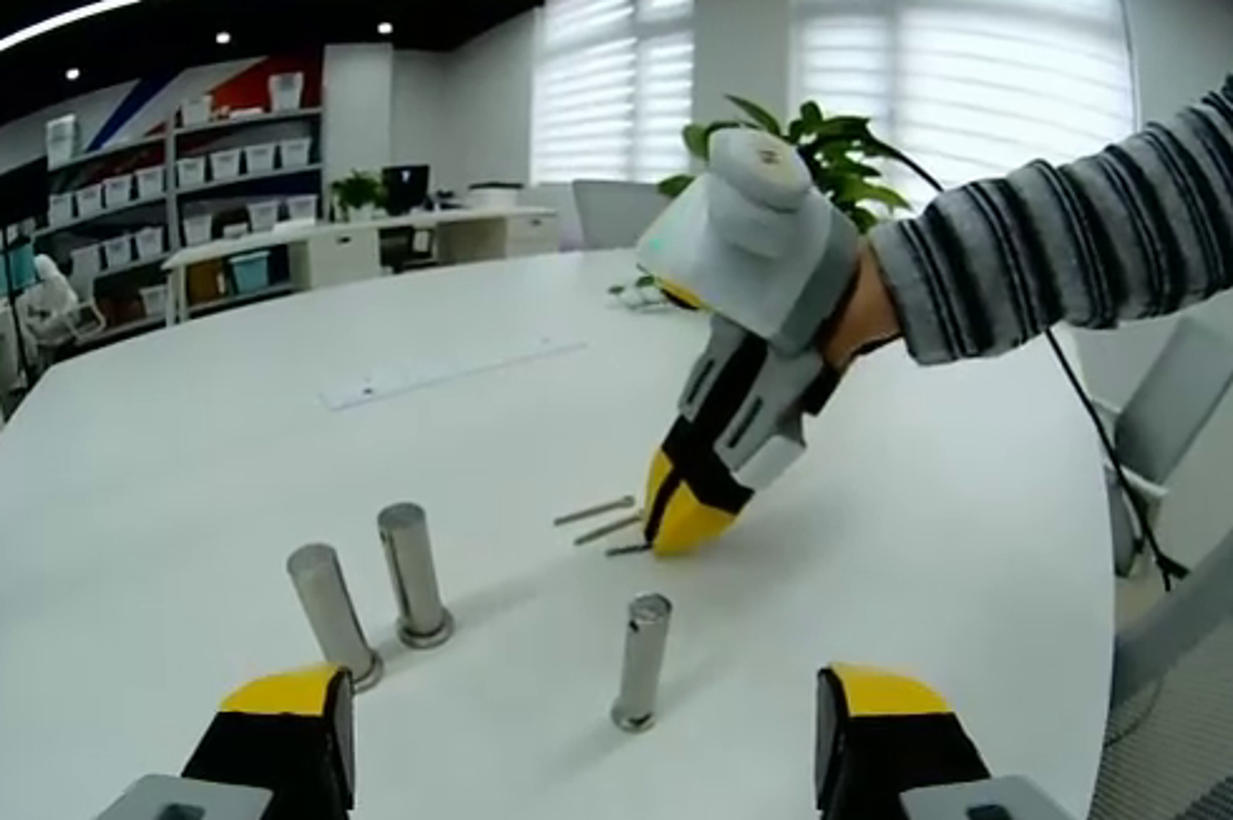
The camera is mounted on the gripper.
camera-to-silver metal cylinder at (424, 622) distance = 21.5 cm
